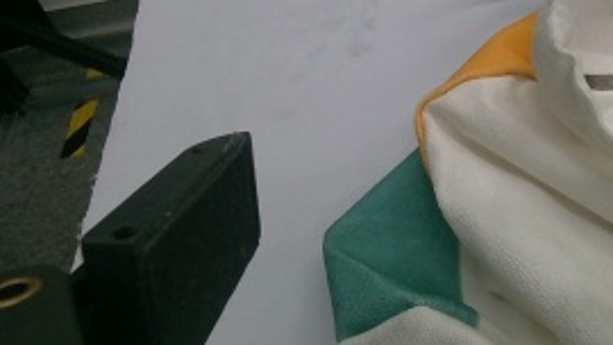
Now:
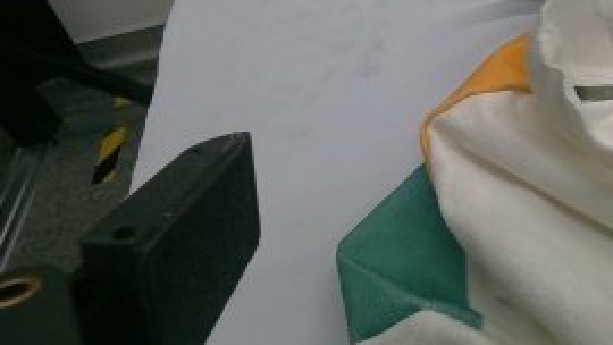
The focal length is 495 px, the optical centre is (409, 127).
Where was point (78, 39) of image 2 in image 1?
[48, 7]
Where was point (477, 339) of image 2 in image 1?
[475, 338]
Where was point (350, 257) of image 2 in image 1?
[338, 247]
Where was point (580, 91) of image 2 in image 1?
[588, 80]
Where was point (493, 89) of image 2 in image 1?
[494, 74]
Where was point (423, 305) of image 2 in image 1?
[416, 300]
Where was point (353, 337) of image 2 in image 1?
[340, 332]
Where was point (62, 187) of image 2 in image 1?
[28, 160]
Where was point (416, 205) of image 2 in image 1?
[409, 194]
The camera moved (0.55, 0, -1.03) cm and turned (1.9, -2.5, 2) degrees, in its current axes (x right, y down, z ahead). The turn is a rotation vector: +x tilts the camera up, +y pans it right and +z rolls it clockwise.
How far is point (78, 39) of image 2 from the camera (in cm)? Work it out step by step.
Same point in image 1: (48, 7)
Lens distortion: small
Corrected for the turn = (48, 7) rotated by (-1.9, 2.5, -2) degrees = (79, 39)
Shift in x = 79 - 78 = 1 px, too small to triangulate
Depth ~ 136.5 cm
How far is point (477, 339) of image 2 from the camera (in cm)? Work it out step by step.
Same point in image 1: (475, 338)
Lens distortion: small
Corrected for the turn = (475, 338) rotated by (-1.9, 2.5, -2) degrees = (506, 356)
Shift in x = 506 - 477 = 29 px
Pixels from centre = 506 - 409 = 97 px
Depth = (focal length * move right - pixels from centre * move ahead) / shift = (495 * 0.55 - 97 * (-1.03)) / 29 = (272.25 - (-99.91)) / 29 = 372.16 / 29 = 12.8 cm
